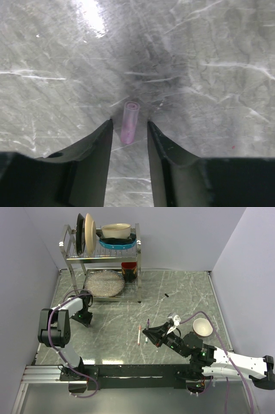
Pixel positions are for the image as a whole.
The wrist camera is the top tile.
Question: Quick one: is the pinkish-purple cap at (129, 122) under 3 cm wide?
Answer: yes

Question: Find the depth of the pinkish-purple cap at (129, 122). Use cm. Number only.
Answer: 14.5

